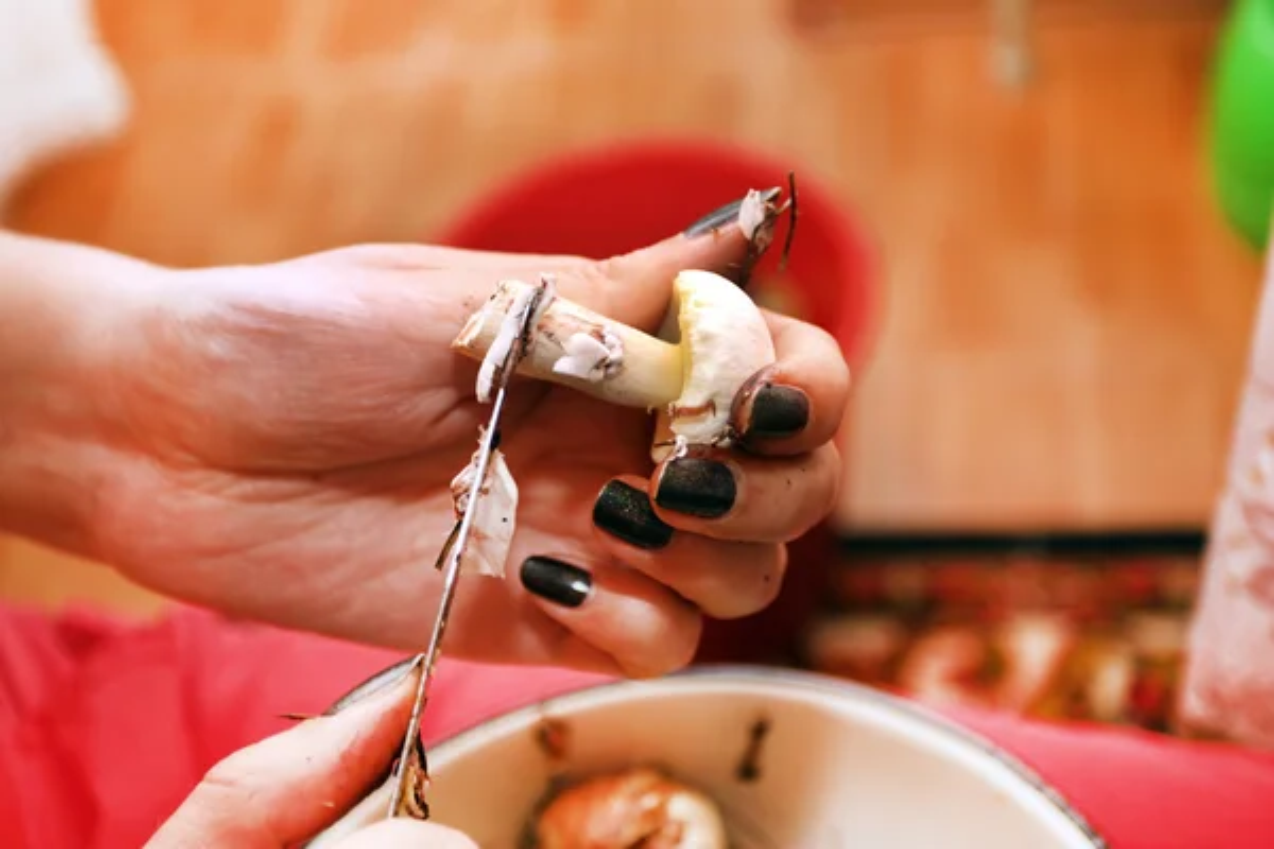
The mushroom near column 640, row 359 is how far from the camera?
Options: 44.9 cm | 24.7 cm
44.9 cm
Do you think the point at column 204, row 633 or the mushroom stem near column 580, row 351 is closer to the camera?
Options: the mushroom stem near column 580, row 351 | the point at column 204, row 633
the mushroom stem near column 580, row 351
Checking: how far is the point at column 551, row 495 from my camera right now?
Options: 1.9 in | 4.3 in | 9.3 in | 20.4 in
20.4 in
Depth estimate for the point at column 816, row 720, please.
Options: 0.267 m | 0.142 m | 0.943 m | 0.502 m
0.502 m
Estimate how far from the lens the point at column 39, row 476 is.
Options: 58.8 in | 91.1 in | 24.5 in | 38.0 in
24.5 in
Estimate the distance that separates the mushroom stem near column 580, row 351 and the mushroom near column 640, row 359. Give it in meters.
0.014 m
